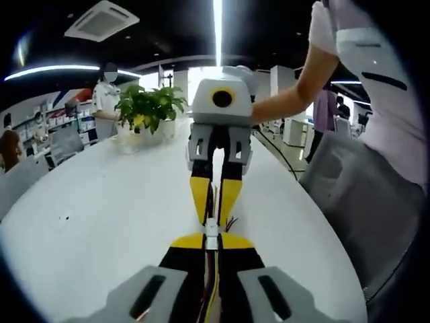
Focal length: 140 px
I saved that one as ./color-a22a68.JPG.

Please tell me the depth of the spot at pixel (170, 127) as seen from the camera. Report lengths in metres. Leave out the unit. 0.68
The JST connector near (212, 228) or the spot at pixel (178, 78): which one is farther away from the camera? spot at pixel (178, 78)
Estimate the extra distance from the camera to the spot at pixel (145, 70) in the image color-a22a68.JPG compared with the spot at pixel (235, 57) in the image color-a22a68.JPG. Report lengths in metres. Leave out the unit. 0.63
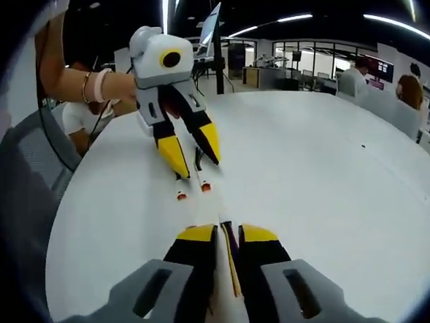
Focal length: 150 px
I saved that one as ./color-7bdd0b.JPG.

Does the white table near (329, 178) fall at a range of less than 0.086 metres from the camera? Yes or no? no
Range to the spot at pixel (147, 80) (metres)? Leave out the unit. 0.16
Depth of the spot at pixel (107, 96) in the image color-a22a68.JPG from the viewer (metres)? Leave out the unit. 0.99
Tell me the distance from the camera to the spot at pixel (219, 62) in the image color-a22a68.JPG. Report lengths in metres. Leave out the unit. 4.29
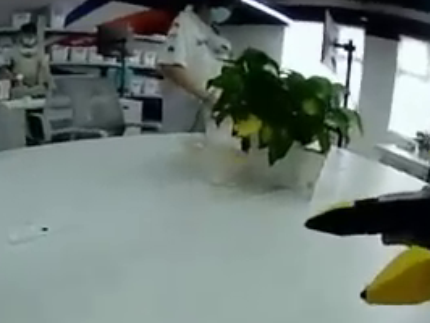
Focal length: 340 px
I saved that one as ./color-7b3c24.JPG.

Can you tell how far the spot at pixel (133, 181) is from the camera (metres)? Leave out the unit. 0.73
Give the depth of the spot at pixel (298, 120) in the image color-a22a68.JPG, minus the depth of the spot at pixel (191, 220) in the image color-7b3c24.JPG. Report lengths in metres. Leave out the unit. 2.52
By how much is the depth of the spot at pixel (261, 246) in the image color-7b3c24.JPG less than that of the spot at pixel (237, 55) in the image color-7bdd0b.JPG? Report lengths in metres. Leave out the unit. 4.32
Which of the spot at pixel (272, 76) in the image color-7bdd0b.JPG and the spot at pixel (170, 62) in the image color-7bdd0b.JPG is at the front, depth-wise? spot at pixel (170, 62) in the image color-7bdd0b.JPG
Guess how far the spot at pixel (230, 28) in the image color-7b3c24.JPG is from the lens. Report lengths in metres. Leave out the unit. 7.11
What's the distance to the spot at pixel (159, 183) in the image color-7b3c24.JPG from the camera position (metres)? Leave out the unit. 0.75
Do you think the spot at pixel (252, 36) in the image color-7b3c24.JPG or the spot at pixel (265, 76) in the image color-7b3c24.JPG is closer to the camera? spot at pixel (265, 76) in the image color-7b3c24.JPG
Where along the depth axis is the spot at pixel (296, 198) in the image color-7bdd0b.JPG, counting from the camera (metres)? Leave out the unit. 0.15
